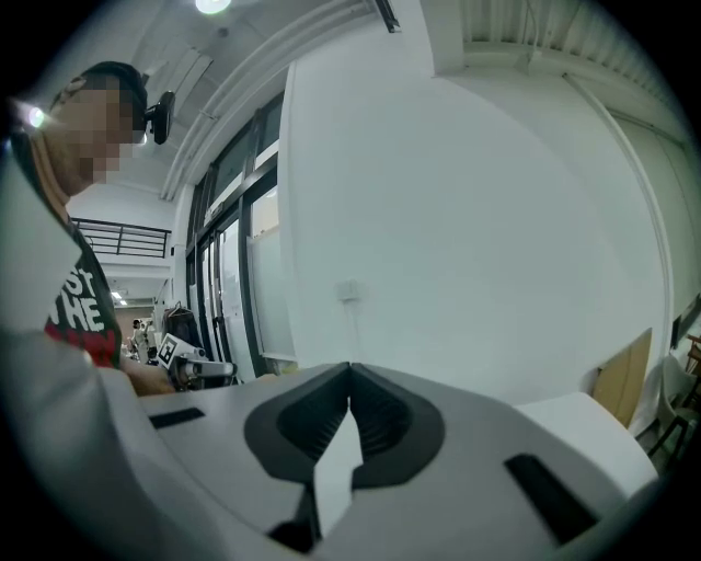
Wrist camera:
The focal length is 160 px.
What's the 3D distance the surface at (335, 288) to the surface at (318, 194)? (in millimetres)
~517 mm.
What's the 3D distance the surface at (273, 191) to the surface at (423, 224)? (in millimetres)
~1631 mm.
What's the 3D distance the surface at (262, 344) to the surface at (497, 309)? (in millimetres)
~1851 mm.
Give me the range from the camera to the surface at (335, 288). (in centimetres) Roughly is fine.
~75 cm.
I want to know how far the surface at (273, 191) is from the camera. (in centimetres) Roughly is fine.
~155 cm.
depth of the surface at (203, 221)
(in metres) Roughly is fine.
~2.37 m.
